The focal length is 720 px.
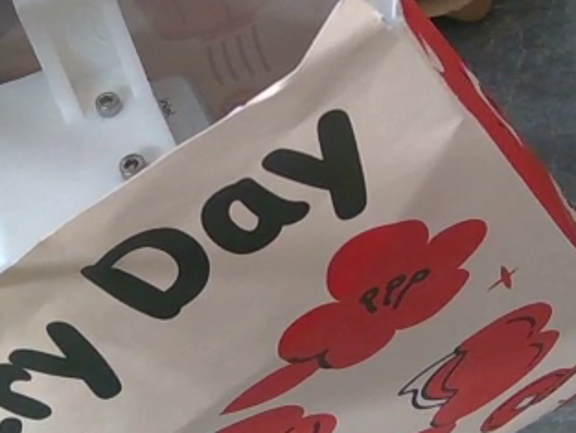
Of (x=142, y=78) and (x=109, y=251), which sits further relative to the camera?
(x=142, y=78)

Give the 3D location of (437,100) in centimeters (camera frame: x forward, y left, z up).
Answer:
(9.0, -1.8, 1.4)

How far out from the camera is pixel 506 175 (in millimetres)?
113

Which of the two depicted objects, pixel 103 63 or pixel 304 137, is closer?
pixel 304 137

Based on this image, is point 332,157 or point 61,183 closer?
point 332,157

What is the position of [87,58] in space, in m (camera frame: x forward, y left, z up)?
(0.158, 0.044, 0.035)

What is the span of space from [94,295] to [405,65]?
0.051 meters

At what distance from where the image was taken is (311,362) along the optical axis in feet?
0.442

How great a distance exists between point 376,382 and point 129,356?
0.214ft

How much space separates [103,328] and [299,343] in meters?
0.037

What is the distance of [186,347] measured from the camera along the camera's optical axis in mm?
114

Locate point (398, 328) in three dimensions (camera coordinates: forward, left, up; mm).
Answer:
(140, -21, -22)

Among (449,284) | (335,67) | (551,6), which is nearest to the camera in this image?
(335,67)

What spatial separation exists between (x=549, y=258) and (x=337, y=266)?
0.189 ft

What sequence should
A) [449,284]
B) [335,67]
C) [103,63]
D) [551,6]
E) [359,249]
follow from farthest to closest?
[551,6], [103,63], [449,284], [359,249], [335,67]

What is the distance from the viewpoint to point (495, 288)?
0.147 m

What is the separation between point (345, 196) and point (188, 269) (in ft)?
0.079

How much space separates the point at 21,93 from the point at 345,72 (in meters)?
0.107

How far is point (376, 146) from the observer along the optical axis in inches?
3.70

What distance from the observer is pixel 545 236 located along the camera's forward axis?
13.9cm

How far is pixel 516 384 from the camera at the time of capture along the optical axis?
0.211 metres

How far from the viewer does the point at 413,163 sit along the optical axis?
0.099 m

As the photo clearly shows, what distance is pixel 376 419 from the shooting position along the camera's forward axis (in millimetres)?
176
